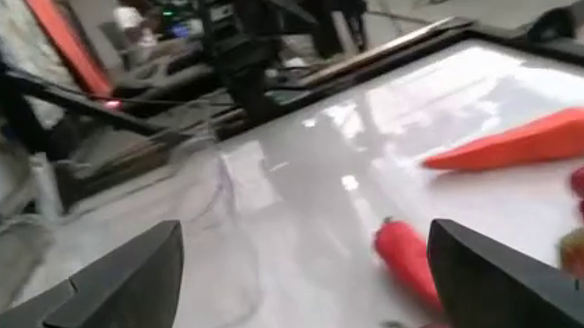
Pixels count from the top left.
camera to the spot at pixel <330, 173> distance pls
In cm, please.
Roughly 52.6 cm.

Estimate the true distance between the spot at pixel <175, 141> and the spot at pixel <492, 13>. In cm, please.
Roughly 354.8 cm.

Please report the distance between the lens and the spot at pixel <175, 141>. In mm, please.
Roughly 762 mm.

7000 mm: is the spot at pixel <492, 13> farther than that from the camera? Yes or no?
No.

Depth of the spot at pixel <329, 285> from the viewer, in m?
Roughly 0.362 m.

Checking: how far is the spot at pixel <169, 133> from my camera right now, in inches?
Roughly 30.1 in.

